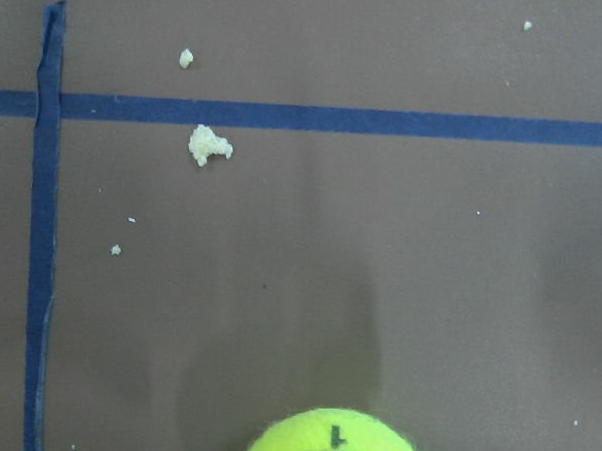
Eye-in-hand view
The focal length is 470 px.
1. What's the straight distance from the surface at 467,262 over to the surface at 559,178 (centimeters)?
5 centimetres
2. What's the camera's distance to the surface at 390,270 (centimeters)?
19 centimetres
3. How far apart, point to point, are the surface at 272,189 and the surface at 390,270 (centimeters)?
6 centimetres
